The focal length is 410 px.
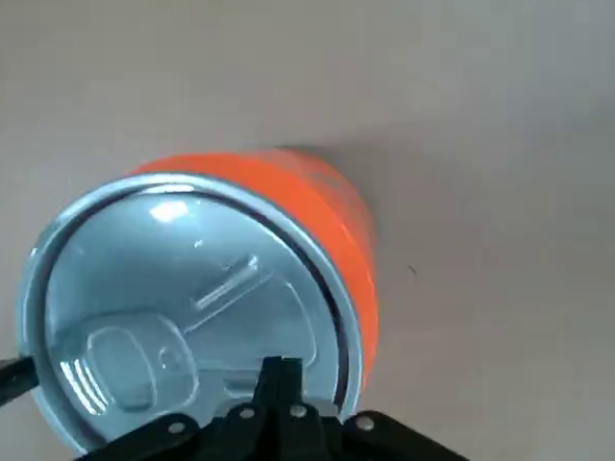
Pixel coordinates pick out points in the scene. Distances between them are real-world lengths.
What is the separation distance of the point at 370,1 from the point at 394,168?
138mm

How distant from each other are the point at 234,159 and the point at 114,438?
15.2 cm

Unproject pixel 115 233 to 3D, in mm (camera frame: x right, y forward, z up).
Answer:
(-84, 176, -1)

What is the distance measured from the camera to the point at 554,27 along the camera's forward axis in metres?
0.316

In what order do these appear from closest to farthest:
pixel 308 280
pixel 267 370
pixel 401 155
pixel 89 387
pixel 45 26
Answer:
pixel 267 370 → pixel 308 280 → pixel 89 387 → pixel 401 155 → pixel 45 26

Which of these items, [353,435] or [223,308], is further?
[223,308]

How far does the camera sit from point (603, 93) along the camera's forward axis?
1.048ft

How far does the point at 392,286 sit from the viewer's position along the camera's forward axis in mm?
374

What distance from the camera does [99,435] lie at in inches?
7.93

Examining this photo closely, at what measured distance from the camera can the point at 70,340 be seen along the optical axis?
0.190 meters

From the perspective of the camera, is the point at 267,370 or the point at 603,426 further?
the point at 603,426

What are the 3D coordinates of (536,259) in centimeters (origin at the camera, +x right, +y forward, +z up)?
(20.0, 35.1, -2.5)

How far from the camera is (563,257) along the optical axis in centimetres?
34.7

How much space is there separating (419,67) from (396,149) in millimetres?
69

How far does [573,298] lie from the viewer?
0.353 metres

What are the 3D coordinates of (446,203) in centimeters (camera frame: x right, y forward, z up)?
(12.2, 35.3, 2.3)

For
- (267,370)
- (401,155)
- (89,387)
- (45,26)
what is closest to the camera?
(267,370)

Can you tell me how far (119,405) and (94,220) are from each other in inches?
3.57

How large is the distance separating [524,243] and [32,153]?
47.6cm

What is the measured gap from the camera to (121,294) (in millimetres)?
181

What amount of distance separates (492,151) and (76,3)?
393mm

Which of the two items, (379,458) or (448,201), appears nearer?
(379,458)

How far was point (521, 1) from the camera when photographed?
316mm
